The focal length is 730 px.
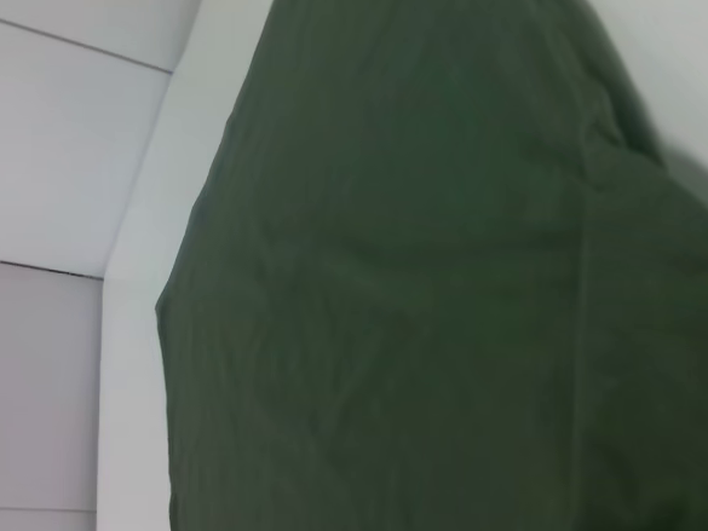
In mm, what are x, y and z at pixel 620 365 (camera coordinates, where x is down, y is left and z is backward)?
(29, -78, -215)

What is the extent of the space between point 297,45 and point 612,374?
1.279 feet

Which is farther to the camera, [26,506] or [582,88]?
[26,506]

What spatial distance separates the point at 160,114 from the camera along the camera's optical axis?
96.9cm

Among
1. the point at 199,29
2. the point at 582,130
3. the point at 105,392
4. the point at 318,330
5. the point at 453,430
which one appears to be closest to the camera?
the point at 582,130

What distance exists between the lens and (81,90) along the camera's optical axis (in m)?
0.93

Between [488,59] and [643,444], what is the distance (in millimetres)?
175

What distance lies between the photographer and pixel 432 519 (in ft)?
0.95

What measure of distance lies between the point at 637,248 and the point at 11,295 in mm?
1044

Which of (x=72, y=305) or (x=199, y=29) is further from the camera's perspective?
(x=72, y=305)

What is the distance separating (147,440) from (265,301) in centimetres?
32.7

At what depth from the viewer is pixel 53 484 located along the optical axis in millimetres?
929

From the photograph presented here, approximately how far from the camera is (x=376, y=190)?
0.38 metres

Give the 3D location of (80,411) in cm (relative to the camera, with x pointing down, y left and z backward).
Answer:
(19.9, 37.1, -101.2)

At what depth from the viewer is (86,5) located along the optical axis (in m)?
0.85

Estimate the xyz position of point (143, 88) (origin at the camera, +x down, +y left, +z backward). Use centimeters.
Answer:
(-22.6, 26.8, -94.7)

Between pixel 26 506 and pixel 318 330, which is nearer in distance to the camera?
pixel 318 330

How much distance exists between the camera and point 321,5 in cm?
50.4

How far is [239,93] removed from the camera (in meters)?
0.65

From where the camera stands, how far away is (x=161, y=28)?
0.89 metres

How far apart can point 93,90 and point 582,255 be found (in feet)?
2.74

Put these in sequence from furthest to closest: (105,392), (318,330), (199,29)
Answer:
(105,392)
(199,29)
(318,330)

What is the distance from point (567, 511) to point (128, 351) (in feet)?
2.50
